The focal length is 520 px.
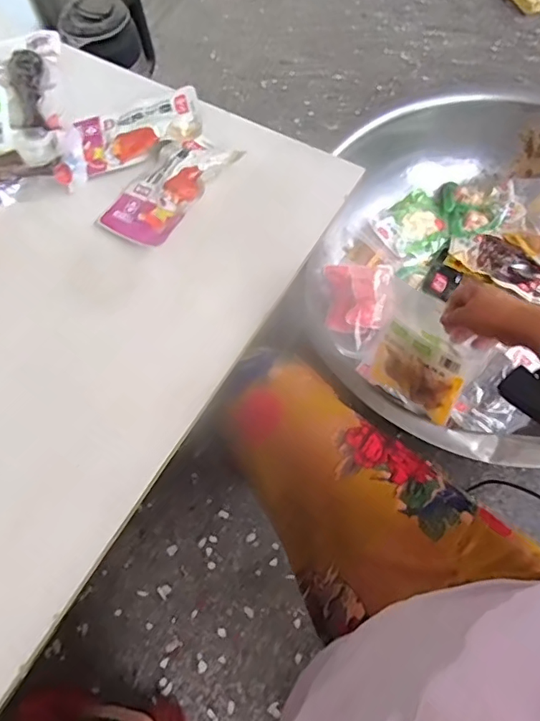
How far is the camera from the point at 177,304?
43.8 cm

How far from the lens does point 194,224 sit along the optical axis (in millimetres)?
455

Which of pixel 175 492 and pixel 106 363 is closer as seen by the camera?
pixel 106 363

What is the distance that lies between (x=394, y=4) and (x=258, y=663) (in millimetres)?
1480

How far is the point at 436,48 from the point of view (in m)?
1.22

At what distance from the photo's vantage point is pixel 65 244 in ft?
1.53

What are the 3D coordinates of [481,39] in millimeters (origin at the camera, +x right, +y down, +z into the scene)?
(497, -753, 1218)

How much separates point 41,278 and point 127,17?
806 millimetres

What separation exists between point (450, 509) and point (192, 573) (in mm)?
505

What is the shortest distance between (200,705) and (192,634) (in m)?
0.09

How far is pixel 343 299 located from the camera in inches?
34.77

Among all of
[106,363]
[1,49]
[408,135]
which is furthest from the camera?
[408,135]

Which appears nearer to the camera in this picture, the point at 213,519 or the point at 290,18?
the point at 213,519

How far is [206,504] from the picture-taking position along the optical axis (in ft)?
2.71

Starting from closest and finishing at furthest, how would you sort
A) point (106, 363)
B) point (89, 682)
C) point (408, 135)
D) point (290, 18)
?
point (106, 363) → point (89, 682) → point (408, 135) → point (290, 18)

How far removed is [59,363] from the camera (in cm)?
43.0

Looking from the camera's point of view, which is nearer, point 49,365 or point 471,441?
point 49,365

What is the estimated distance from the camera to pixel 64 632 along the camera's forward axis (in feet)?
2.51

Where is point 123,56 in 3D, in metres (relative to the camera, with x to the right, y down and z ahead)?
(-0.288, -0.598, 1.021)

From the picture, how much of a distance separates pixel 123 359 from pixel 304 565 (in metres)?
0.23

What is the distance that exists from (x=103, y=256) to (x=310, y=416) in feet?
0.75

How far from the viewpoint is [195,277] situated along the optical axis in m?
0.44

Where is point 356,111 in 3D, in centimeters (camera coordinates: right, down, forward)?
(19.2, -55.3, 115.2)
